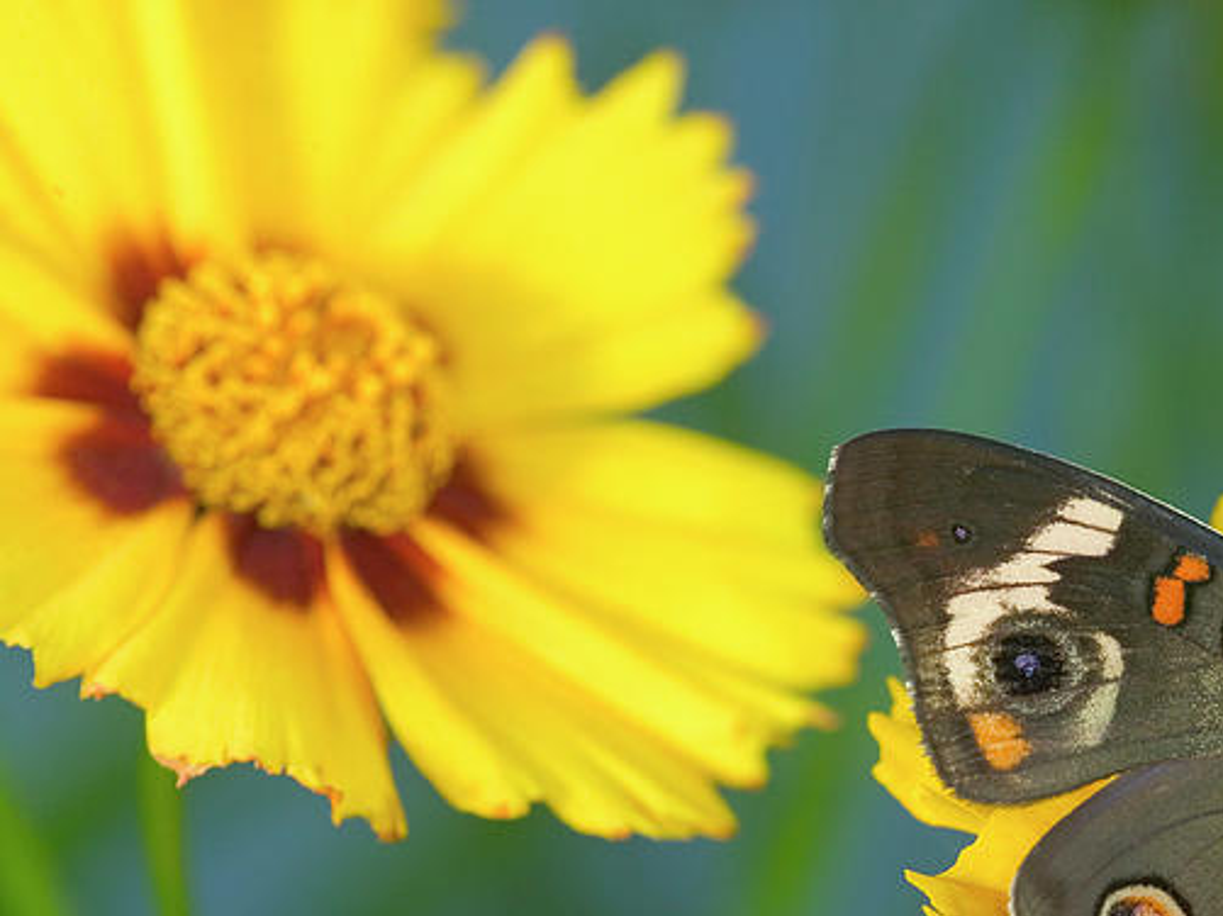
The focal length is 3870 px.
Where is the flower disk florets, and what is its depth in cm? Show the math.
Pixel: (293, 395)
Edges: (144, 310), (447, 478)
Apparent span = sqrt((447 - 144)^2 + (478 - 310)^2) = 346 px
Actual span: about 1.4 cm
Depth = focal length * actual span / apparent span = 3870 * 1.4 / 346 = 15.7 cm
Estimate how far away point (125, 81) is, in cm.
15.1
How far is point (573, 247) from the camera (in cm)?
16.5
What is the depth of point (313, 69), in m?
0.158
